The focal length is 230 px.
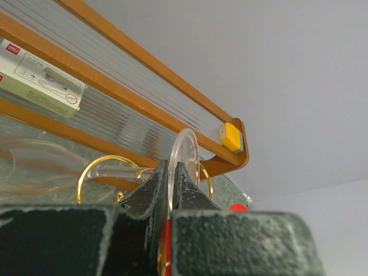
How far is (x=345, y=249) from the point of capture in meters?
0.729

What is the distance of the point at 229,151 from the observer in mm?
410

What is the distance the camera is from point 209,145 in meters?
0.360

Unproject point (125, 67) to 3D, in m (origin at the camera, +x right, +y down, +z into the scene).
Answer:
(-0.075, -0.094, 0.292)

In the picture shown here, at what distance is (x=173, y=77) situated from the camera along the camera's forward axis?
1.163 ft

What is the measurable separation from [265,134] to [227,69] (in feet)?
0.893

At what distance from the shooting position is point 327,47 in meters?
0.492

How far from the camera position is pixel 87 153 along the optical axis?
20.41 inches

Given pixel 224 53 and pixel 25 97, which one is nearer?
pixel 25 97

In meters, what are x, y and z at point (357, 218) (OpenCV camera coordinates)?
(0.589, 0.266, 0.753)

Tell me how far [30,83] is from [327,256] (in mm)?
948

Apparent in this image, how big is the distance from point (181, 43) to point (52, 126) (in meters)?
0.355

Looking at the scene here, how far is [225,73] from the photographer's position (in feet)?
1.922

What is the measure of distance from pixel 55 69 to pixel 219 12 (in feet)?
1.139

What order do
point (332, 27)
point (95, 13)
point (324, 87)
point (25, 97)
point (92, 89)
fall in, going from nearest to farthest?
point (95, 13), point (25, 97), point (92, 89), point (332, 27), point (324, 87)

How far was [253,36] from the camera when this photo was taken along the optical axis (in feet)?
1.651

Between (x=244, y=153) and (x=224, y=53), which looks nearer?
(x=244, y=153)
